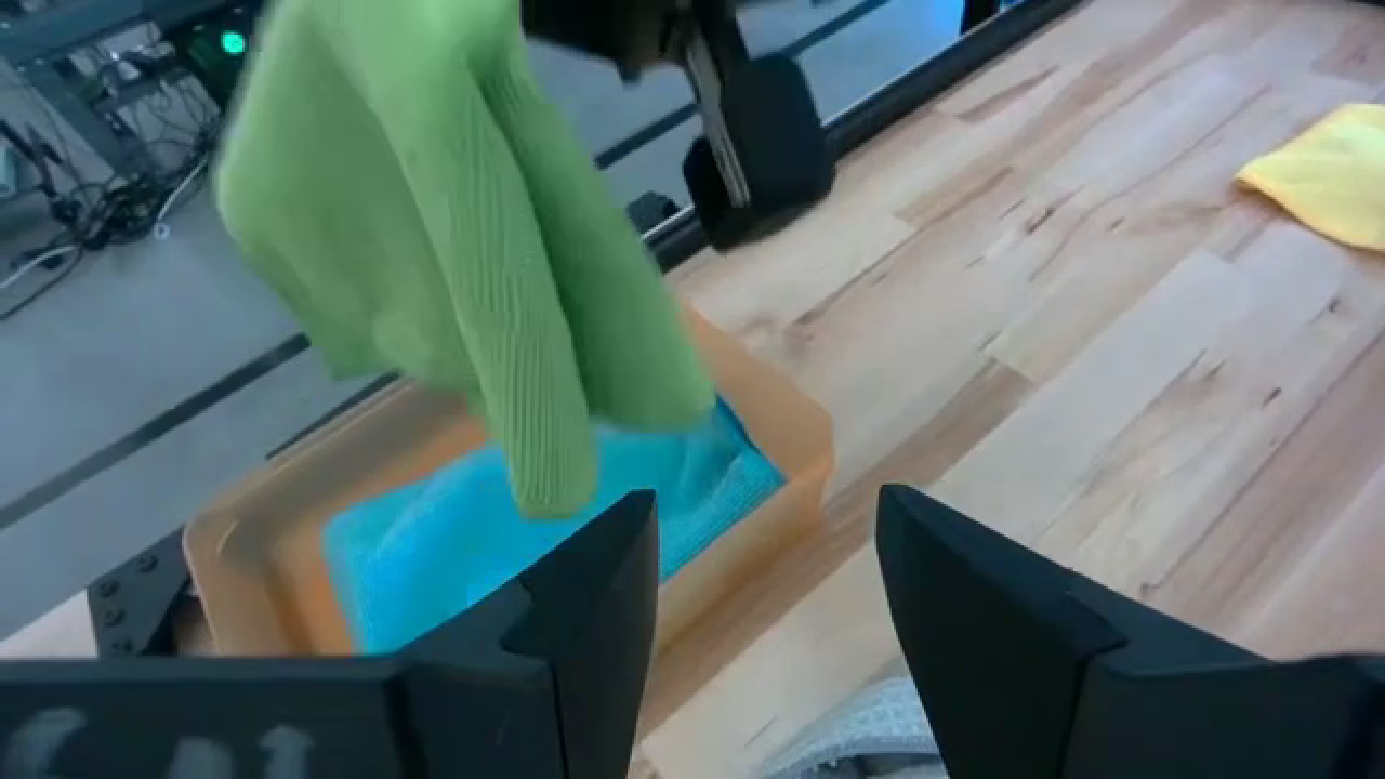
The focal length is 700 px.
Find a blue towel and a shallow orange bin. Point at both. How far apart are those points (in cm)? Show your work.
Blue towel: at (436, 542), depth ≈ 33.6 cm
Shallow orange bin: at (252, 539), depth ≈ 35.4 cm
Gap across the image ≈ 10.1 cm
Depth gap = 35.4 − 33.6 = 1.8 cm
Distance = √(gap across the image² + depth gap²) = √(10.1² + 1.8²) = 10.3 cm
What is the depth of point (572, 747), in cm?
6.2
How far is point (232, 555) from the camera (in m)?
0.342
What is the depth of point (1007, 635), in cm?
6.8
